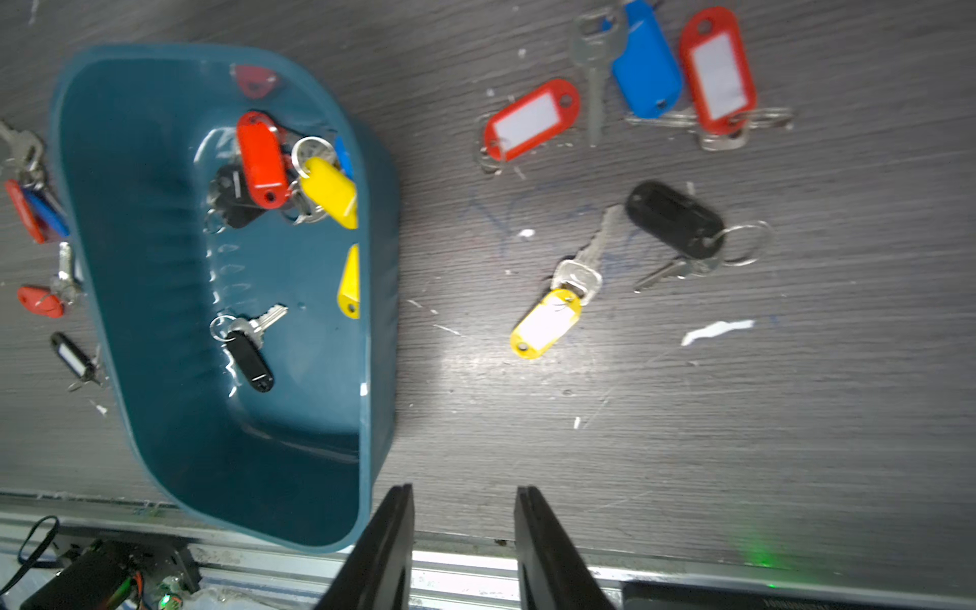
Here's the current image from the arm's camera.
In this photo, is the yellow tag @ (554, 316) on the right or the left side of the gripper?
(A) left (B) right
(B)
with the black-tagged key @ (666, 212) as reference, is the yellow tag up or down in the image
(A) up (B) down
(B)
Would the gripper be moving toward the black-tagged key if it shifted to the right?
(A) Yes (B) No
(A)
